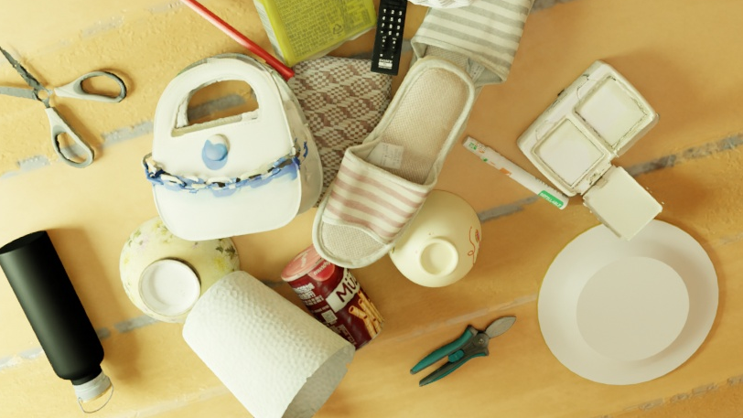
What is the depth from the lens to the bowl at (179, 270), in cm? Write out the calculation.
Edge pixels: (147, 315), (229, 238)
True size parallel to the image plane ≈ 13.3 cm
Size in pixels = √((229 - 147)² + (315 - 238)²) = 112 px
Focal length ≈ 840 px
Depth = focal length × true size / size in pixels = 840 × 13.3 / 112 = 99.8 cm
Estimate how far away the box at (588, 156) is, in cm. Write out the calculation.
Edge pixels: (552, 102), (661, 211)
True size parallel to the image plane ≈ 17.4 cm
Size in pixels = √((661 - 552)² + (211 - 102)²) = 154 px
Depth = focal length × true size / size in pixels = 840 × 17.4 / 154 = 94.9 cm
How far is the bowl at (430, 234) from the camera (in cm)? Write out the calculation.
Edge pixels: (469, 203), (412, 282)
True size parallel to the image plane ≈ 11.4 cm
Size in pixels = √((469 - 412)² + (282 - 203)²) = 97 px
Depth = focal length × true size / size in pixels = 840 × 11.4 / 97 = 98.7 cm
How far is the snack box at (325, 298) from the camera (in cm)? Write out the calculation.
Edge pixels: (295, 257), (375, 337)
True size parallel to the image plane ≈ 13.5 cm
Size in pixels = √((375 - 295)² + (337 - 257)²) = 113 px
Depth = focal length × true size / size in pixels = 840 × 13.5 / 113 = 100.4 cm
